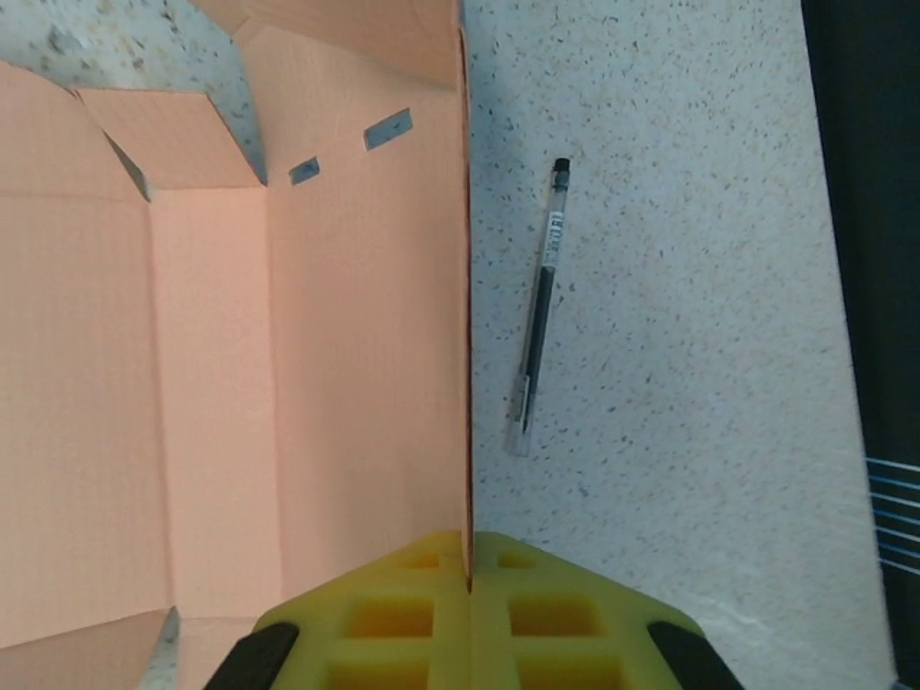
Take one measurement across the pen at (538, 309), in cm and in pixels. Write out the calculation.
Physical size ≈ 14.4 cm
Edge pixels: (516, 455), (562, 158)
Apparent size = √((562 − 516)² + (455 − 158)²) = 301 px
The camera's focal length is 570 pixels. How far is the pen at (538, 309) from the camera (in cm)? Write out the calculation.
Distance = focal length × physical size / apparent size = 570 × 14.4 / 301 = 27.3 cm
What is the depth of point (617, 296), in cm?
30.2
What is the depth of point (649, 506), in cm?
32.9
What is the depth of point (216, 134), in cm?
16.4
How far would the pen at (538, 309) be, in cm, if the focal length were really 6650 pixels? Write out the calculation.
Distance = focal length × physical size / apparent size = 6650 × 14.4 / 301 = 318.1 cm
